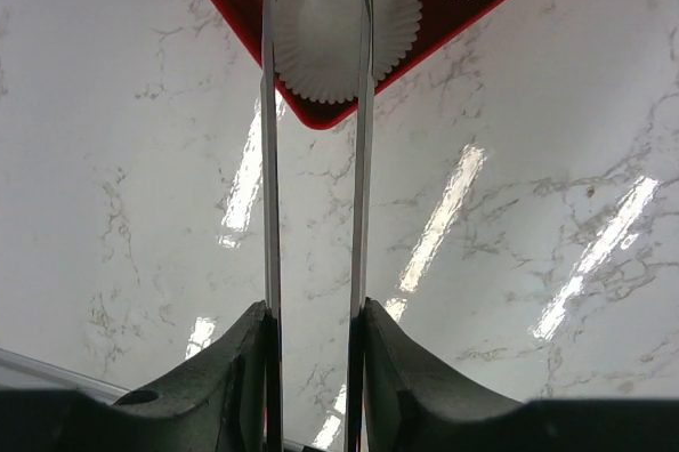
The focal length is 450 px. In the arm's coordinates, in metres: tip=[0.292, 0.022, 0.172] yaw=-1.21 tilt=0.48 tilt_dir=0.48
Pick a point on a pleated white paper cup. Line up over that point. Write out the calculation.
Pleated white paper cup: pixel (317, 11)
Going straight down, the gripper lands at: (332, 186)
Gap right in the image ~ -0.008 m
Gap up in the image ~ 0.103 m
Image right, in the arm's axes = (cos(yaw), sin(yaw)) = (cos(-1.21), sin(-1.21)) = (0.353, -0.936)
Image up, in the arm's axes = (-sin(yaw), cos(yaw)) = (0.936, 0.353)
Move = gap right * image right + gap up * image up = -0.008 * (0.353, -0.936) + 0.103 * (0.936, 0.353) = (0.094, 0.044) m
New position = tip + move = (0.292, 0.022) + (0.094, 0.044) = (0.386, 0.066) m
Distance to move = sqrt(0.094**2 + 0.044**2) = 0.104 m
Lined up already (within 0.02 m)? 0.104 >= 0.02, so no
